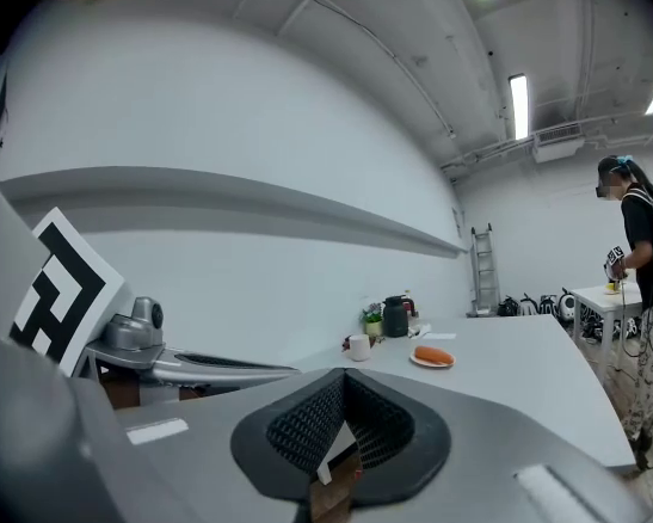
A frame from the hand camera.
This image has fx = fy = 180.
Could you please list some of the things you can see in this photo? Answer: Table, plate, white cup, potted plant, dark jug, ladder, person
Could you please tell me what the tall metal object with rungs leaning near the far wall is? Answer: A ladder
Could you figure out which of the point at column 238, row 355 and the point located at column 433, row 356 is farther away? Answer in a sentence. Answer: For the point at column 238, row 355 versus the point located at column 433, row 356, the deeper object is the point at column 238, row 355.
How far from the camera would you say the point at column 324, row 315 is? Answer in a sentence. Answer: The image puts the point at column 324, row 315 at a depth of 0.884 metres.
If you stretched a string from the point at column 238, row 355 straight to the point located at column 433, row 356, how long would it be? Answer in a sentence. Answer: The distance separating the point at column 238, row 355 and the point located at column 433, row 356 is roughly 0.714 metres.
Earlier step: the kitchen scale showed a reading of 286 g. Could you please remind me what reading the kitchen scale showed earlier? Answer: The kitchen scale showed a reading of 286 g.
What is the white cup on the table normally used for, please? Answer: Holding drinks
